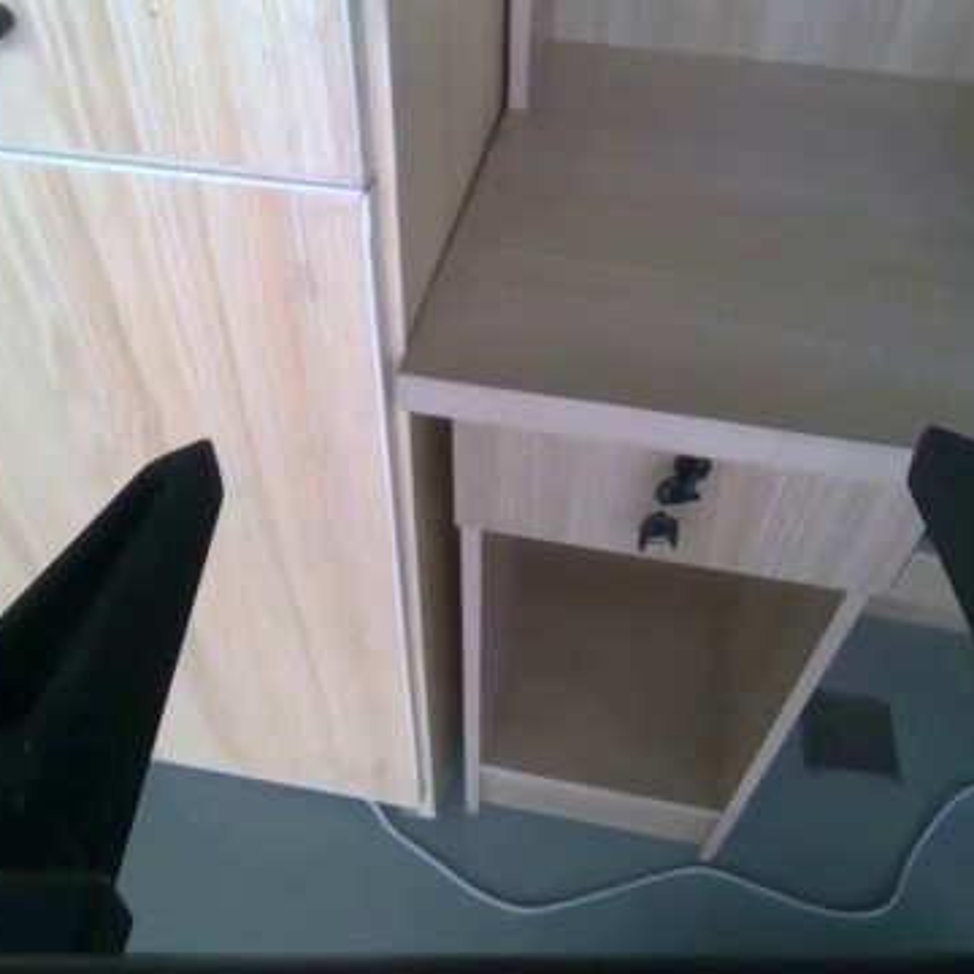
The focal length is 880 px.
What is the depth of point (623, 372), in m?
0.52
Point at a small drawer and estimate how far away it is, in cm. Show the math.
Location: (553, 488)
Opposite edges: (457, 470), (865, 538)
Span in pixels = √((865 − 457)² + (538 − 470)²) = 414 px
Physical span ≈ 26.4 cm
Depth = focal length × physical span ÷ span in pixels = 880 × 26.4 ÷ 414 = 56.1 cm
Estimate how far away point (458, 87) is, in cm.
54.4
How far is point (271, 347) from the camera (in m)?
0.52
